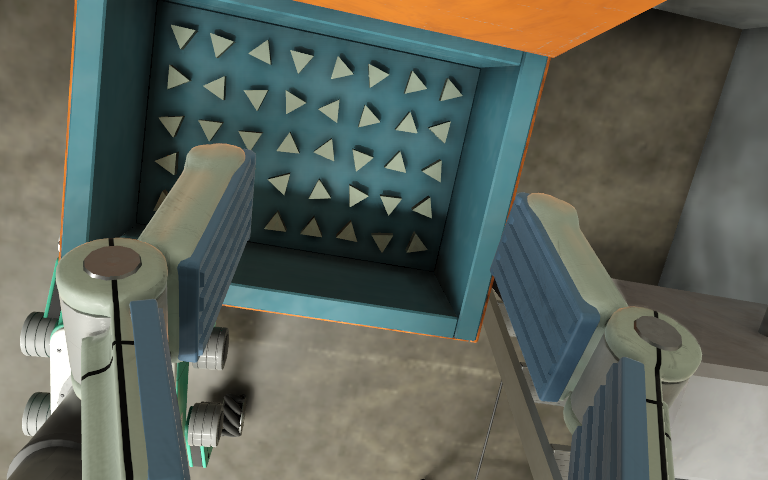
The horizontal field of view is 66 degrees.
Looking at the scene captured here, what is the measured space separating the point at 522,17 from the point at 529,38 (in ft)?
0.175

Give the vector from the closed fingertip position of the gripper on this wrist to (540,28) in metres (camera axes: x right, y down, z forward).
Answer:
(0.128, -0.172, 0.355)

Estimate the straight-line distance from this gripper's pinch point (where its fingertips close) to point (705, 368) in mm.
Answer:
406

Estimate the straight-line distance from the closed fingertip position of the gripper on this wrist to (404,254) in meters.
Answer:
0.659

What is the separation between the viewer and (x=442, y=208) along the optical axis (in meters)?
0.773

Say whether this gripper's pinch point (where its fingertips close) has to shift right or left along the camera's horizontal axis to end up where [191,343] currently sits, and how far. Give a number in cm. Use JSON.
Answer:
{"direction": "left", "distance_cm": 3.2}

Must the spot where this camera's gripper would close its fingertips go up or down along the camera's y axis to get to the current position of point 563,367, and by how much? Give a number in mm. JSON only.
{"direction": "down", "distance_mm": 23}

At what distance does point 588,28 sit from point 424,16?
0.135 meters

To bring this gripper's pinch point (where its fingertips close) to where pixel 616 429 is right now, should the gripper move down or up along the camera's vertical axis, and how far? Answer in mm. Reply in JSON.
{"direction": "down", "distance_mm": 27}

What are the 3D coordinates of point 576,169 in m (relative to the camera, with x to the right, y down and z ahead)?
(0.497, -0.182, 1.529)

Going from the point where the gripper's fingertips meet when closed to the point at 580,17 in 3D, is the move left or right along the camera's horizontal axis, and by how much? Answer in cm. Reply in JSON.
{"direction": "right", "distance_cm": 14.7}

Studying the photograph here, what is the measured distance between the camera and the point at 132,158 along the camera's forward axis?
2.255 feet

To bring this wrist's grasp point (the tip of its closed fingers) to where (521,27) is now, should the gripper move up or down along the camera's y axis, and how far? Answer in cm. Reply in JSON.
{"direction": "up", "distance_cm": 17.5}

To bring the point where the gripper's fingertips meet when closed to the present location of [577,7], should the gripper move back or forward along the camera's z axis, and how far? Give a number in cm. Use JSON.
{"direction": "forward", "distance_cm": 29.5}

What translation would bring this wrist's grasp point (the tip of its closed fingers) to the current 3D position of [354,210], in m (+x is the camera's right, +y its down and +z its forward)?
(-0.038, -0.038, 0.636)

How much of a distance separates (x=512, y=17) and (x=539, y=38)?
5.2 cm

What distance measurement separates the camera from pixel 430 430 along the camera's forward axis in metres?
1.697

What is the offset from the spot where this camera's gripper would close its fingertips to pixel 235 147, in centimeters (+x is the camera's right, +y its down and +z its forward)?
(-3.0, -1.9, -0.4)

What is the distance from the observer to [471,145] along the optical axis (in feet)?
2.355

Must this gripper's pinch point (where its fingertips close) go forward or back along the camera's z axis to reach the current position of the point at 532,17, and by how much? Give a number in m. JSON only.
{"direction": "forward", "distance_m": 0.333}
